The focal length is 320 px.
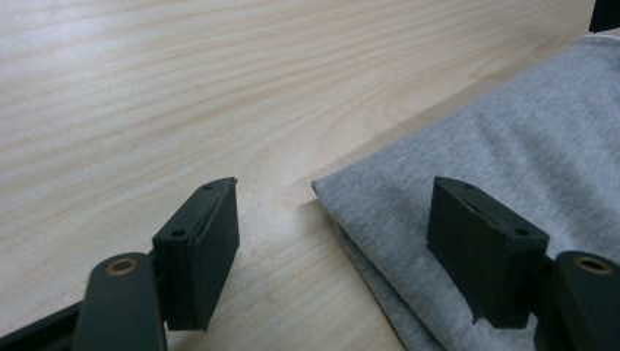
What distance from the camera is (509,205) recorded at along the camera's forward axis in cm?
11.5

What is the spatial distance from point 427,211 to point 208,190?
0.227 ft

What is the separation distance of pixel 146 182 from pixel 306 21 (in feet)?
0.440

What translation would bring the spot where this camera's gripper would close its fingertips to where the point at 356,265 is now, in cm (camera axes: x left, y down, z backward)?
(-0.7, 2.6, -0.5)

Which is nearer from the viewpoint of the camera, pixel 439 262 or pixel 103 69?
pixel 439 262

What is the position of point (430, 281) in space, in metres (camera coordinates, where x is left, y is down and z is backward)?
(-0.036, 0.032, -0.094)

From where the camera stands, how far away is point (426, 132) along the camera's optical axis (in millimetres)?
127

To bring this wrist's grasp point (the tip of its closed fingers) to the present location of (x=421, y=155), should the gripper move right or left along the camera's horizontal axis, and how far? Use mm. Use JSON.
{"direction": "right", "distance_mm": 32}

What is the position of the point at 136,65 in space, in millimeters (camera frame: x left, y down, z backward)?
(77, -49, -140)

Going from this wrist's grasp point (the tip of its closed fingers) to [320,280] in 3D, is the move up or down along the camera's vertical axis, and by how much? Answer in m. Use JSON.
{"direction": "down", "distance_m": 0.031}

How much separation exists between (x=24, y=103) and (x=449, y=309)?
164 millimetres

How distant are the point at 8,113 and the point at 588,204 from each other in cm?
21.8

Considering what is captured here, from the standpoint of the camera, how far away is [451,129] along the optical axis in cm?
12.9

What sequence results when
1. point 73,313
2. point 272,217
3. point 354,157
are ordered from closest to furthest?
point 73,313, point 272,217, point 354,157

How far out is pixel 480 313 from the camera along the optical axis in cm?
7.4

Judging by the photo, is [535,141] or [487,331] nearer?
[487,331]

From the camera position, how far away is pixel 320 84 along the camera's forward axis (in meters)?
0.167

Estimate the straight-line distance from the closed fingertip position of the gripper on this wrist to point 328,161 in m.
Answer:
0.033

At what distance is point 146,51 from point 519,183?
0.169m

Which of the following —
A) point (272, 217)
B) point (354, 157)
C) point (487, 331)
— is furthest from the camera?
point (354, 157)

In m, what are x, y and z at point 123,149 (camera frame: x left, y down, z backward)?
(0.071, -0.010, -0.120)

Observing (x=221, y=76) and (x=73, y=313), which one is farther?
(x=221, y=76)

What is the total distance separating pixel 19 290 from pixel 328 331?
0.094 metres

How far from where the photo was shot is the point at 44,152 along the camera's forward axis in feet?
0.365

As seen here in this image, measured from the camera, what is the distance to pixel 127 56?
141mm

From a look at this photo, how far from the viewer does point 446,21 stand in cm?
24.1

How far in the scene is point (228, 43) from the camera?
0.535 ft
